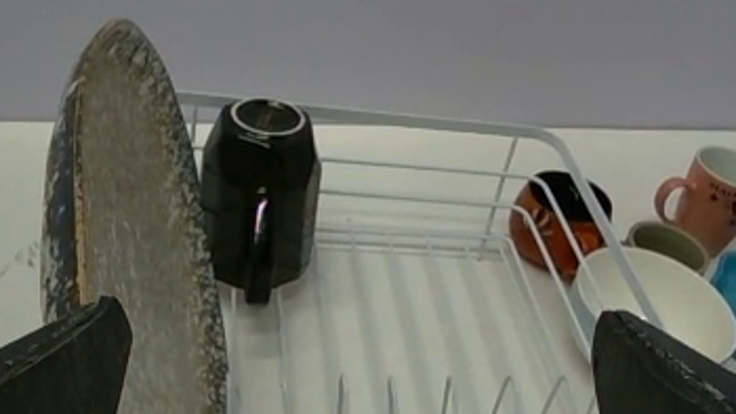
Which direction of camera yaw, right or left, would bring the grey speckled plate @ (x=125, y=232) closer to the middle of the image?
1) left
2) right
1

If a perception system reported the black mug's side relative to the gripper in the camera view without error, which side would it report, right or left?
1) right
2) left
2

